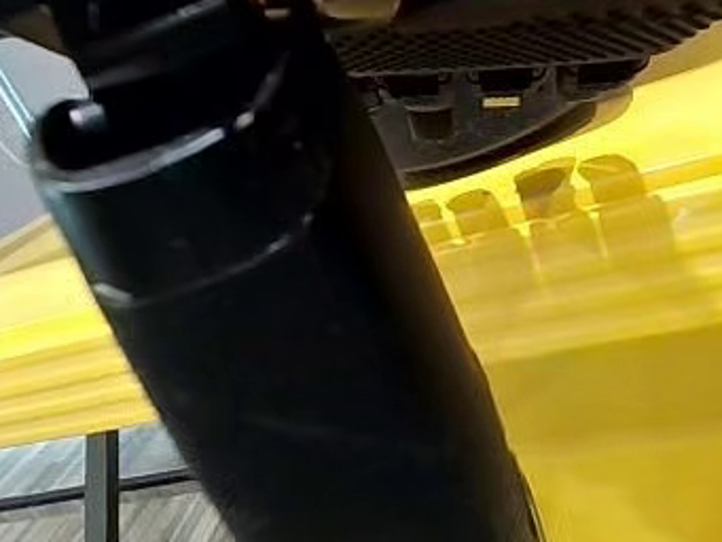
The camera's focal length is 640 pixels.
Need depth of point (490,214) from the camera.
About 8 inches from the camera.
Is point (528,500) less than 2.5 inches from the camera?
no
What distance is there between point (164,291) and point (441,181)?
My estimate is 7 inches.
